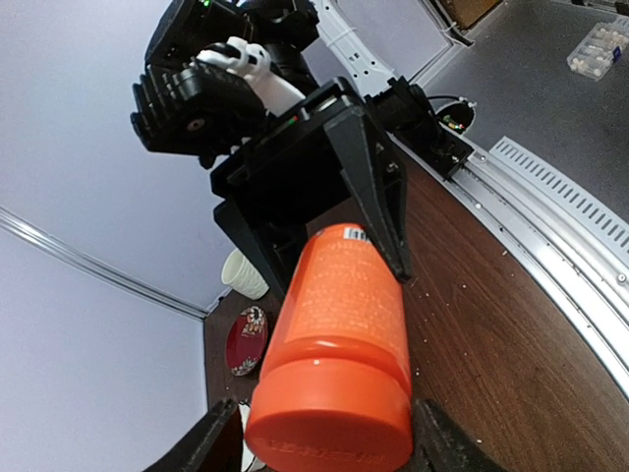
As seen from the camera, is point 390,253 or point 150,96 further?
point 390,253

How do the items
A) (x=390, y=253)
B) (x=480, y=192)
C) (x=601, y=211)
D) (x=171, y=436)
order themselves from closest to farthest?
(x=390, y=253)
(x=601, y=211)
(x=480, y=192)
(x=171, y=436)

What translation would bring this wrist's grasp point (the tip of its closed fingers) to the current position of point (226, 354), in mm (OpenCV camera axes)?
(-218, 190, 603)

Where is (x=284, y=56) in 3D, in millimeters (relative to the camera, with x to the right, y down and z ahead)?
(-28, -137, 212)

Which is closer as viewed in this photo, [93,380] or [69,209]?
[93,380]

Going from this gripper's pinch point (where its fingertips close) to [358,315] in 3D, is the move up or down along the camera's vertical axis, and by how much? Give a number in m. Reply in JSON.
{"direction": "up", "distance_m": 0.031}

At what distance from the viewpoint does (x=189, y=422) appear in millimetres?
667

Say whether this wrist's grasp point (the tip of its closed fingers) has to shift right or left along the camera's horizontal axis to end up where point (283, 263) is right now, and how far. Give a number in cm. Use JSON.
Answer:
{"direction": "left", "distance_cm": 2.3}

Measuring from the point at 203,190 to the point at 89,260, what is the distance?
0.393 m

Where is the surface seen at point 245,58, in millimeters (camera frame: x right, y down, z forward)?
(-33, -80, 124)

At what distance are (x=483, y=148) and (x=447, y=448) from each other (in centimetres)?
50.4

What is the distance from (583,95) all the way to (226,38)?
0.495 meters

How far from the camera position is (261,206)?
0.189m

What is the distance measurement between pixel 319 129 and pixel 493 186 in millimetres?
371

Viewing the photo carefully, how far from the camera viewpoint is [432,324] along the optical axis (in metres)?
0.411

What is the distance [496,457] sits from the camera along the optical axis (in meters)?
0.272

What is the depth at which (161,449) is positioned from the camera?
22.13 inches

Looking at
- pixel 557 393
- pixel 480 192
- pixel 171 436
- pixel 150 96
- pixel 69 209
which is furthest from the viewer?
pixel 69 209

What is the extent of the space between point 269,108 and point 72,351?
0.733m

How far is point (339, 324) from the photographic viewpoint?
0.331ft

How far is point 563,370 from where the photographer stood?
0.875ft

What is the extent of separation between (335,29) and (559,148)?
0.361 m

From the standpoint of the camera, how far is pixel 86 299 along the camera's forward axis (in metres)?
0.688

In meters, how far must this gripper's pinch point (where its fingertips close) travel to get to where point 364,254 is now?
0.070

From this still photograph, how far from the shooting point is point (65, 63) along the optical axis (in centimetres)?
45.8

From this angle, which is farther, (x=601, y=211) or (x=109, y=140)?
(x=109, y=140)

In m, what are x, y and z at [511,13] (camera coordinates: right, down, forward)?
(0.422, -0.522, 0.533)
